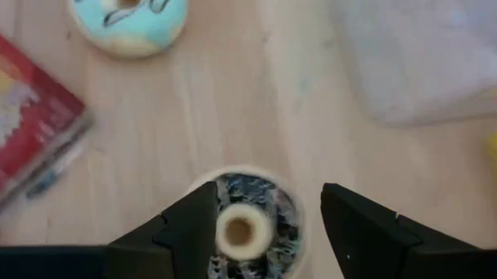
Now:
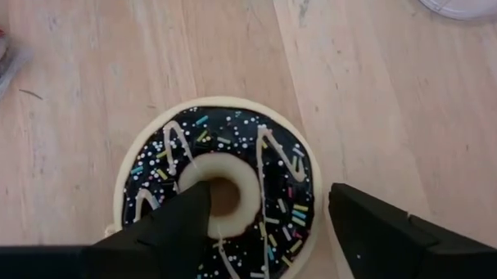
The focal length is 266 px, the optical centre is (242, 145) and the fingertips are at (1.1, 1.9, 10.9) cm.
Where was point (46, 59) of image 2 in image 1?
[111, 123]
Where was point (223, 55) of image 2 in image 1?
[242, 128]
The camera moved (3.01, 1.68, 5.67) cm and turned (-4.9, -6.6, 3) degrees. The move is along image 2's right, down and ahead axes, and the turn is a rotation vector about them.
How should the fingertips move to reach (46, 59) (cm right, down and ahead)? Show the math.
Match in image 1: (111, 123)
Lens distortion: small
Without the rotation = (111, 123) rotated by (4.9, 6.6, -3) degrees = (145, 107)
Shift in x = 145 - 46 = 99 px
Pixels from centre = 145 - 242 = -97 px
Depth = (focal length × move right - pixels from centre × move ahead) / shift = (266 × 3.01 - (-97) × 5.67) / 99 = (800.66 - (-549.99)) / 99 = 1350.65 / 99 = 13.6 cm
Right of the camera ≈ -10.2 cm
Down from the camera ≈ -4.5 cm
Offset = (right, down, depth) - fingertips = (-10.2, -4.5, 13.6) - (1.1, 1.9, 10.9) = (-11.3, -6.4, 2.7) cm
Between the fingers? no
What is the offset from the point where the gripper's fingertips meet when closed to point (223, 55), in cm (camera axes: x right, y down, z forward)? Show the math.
Match in image 1: (242, 128)
Lens distortion: small
Without the rotation = (242, 128) rotated by (4.9, 6.6, -3) degrees = (271, 104)
Shift in y = 104 - 55 = 49 px
Pixels from centre = 104 - 145 = -41 px
Depth = (focal length × move down - pixels from centre × move ahead) / shift = (266 × 1.68 - (-41) × 5.67) / 49 = (446.88 - (-232.47)) / 49 = 679.35 / 49 = 13.9 cm
Right of the camera = (x - centre x) × depth / focal length = (223 - 242) × 13.9 / 266 = -1.0 cm
Down from the camera = (y - centre y) × depth / focal length = (55 - 145) × 13.9 / 266 = -4.7 cm
Offset = (right, down, depth) - fingertips = (-1.0, -4.7, 13.9) - (1.1, 1.9, 10.9) = (-2.1, -6.6, 3.0) cm
Between the fingers? no
